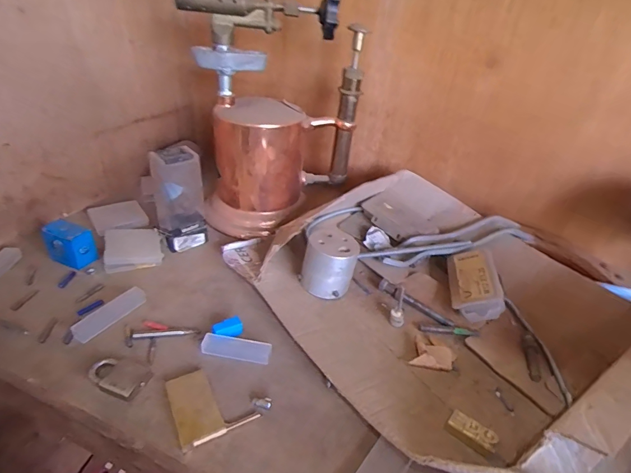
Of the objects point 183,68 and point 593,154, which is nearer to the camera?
point 593,154

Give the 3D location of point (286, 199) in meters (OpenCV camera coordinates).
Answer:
(-0.034, -0.045, 0.467)

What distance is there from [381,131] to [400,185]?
8.0cm

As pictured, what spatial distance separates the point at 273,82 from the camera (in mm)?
537

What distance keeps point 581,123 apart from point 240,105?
1.252 ft

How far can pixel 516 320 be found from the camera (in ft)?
1.212

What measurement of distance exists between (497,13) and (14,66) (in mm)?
477

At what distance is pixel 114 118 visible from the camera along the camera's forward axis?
1.539 feet

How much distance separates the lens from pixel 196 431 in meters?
0.256

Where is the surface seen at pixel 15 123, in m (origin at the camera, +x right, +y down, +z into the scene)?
(-0.286, -0.108, 0.376)

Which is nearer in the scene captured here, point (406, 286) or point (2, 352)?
point (2, 352)

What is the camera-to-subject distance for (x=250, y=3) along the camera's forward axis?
0.373 meters

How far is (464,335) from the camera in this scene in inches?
13.39

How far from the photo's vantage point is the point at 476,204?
504 mm

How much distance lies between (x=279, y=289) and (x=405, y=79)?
305 mm

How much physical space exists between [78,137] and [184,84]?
7.43 inches

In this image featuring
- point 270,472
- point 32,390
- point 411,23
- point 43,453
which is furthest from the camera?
point 43,453

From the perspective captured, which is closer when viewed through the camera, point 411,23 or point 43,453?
point 411,23

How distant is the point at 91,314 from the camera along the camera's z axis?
0.330m

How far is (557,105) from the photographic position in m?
0.421

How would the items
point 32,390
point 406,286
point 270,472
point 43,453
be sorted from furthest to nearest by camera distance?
point 43,453 > point 406,286 > point 32,390 > point 270,472

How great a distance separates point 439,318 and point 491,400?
83 millimetres

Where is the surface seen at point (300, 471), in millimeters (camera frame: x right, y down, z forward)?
(-9, 149, 244)
